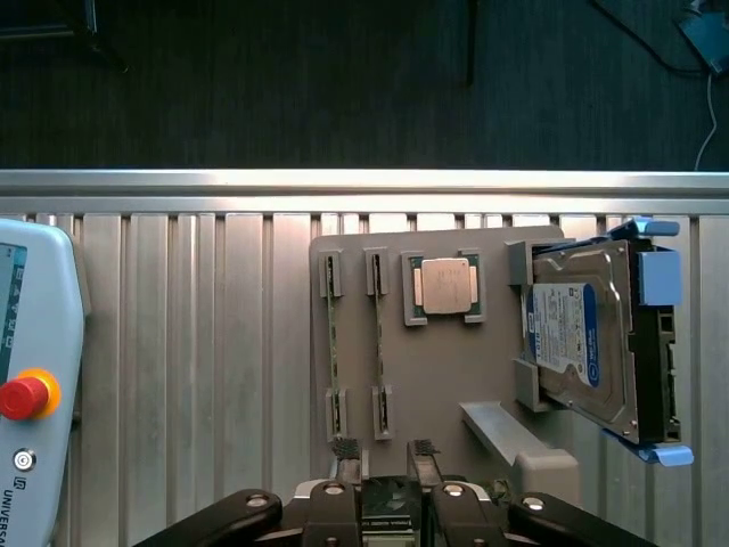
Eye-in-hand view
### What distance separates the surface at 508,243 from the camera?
36.7 centimetres

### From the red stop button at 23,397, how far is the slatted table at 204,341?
12.6 centimetres

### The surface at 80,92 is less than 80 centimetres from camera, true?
No

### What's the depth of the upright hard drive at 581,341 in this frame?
26.4 centimetres

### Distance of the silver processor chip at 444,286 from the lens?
35.1 centimetres

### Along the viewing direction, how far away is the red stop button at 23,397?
31.1 centimetres

